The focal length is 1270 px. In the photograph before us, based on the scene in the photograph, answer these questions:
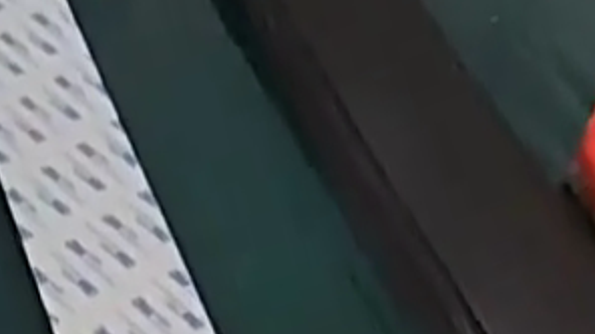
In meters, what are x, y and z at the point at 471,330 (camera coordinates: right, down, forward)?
(0.086, 0.081, 0.626)

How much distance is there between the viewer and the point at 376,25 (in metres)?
0.797

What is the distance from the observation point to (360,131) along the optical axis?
72.8 cm

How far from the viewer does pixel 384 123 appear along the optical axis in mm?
734

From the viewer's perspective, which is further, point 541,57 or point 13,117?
point 541,57

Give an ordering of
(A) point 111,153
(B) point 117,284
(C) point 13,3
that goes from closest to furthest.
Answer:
(B) point 117,284 < (A) point 111,153 < (C) point 13,3

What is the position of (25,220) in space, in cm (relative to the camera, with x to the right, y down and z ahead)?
(-14.6, 2.8, 67.3)

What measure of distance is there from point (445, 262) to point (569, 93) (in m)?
0.220

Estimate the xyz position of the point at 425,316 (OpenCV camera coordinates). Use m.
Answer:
(0.064, 0.075, 0.638)

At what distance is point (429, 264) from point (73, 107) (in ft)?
0.760

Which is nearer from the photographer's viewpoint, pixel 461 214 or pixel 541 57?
pixel 461 214

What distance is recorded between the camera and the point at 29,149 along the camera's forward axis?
0.711 m

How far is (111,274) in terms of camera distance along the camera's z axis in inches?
25.70

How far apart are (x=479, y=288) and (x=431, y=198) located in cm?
6.9

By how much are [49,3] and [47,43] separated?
36 millimetres

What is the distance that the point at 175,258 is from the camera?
66.7 cm

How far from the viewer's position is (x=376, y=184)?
703 mm

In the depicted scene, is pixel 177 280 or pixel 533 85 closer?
pixel 177 280

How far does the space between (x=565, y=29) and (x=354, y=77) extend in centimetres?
18.1

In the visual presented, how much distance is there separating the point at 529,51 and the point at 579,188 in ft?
0.485

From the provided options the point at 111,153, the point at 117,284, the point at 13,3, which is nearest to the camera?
the point at 117,284

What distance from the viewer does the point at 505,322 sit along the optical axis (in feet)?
2.056

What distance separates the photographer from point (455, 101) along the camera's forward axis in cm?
75.9
